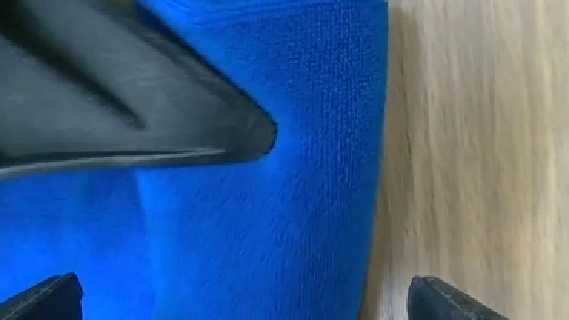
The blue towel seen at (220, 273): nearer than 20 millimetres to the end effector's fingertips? yes
